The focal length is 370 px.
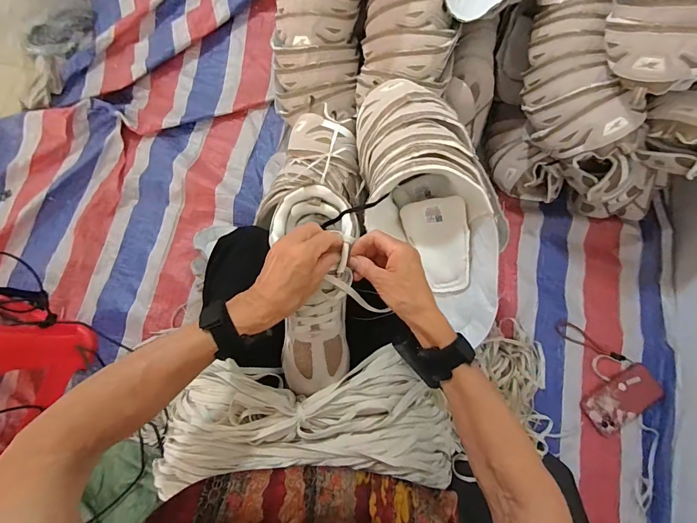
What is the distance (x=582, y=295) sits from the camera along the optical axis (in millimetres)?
795

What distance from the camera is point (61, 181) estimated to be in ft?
2.77

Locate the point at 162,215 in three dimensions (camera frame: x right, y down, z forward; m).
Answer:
(-0.430, -0.106, 0.856)

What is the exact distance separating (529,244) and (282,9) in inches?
27.79

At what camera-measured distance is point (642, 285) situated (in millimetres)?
807

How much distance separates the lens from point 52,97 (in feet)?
2.80

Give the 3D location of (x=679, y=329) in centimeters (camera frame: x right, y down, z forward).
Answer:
(67.9, 14.0, 75.8)

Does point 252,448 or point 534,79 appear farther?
point 534,79

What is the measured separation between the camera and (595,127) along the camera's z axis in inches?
23.06

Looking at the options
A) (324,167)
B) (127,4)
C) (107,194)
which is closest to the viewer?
(324,167)

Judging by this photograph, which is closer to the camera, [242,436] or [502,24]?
[242,436]

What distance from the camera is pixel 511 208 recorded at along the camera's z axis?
83.9 cm

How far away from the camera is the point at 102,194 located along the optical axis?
0.84m

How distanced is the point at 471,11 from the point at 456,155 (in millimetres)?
350

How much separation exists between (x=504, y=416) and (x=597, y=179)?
1.818ft

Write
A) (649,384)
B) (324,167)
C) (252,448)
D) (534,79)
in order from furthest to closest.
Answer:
1. (649,384)
2. (534,79)
3. (324,167)
4. (252,448)

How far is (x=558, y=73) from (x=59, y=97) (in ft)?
3.48

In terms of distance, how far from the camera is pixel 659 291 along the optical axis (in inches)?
31.05

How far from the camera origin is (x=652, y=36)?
498mm

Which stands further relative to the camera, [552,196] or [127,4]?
[127,4]

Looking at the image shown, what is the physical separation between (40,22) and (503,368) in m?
1.33

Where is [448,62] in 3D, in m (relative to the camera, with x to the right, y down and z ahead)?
(0.187, -0.370, 0.688)

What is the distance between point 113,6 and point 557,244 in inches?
50.63
